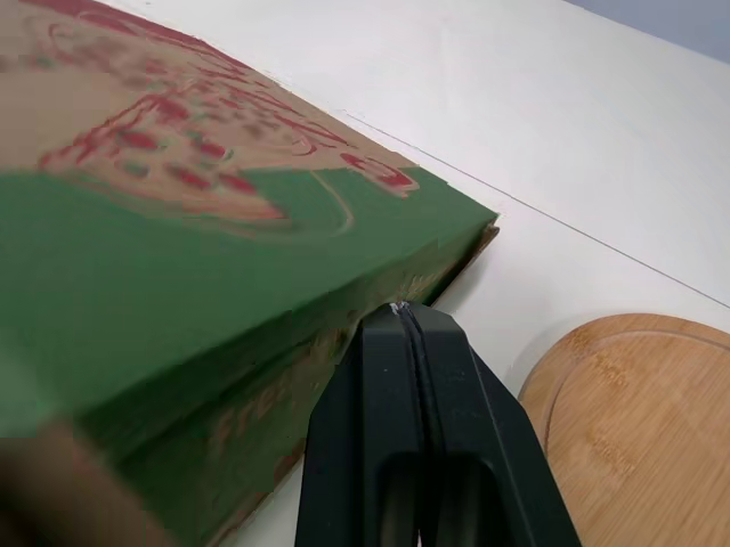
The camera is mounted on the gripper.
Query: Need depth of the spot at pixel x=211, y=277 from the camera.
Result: roughly 74 mm
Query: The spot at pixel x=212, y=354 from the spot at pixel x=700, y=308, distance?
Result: roughly 288 mm
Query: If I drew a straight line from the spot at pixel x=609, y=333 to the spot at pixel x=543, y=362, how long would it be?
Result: roughly 45 mm
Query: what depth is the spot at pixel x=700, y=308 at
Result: roughly 256 mm
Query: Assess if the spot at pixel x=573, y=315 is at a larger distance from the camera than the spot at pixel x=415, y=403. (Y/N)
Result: Y
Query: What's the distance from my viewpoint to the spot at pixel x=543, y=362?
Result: roughly 201 mm
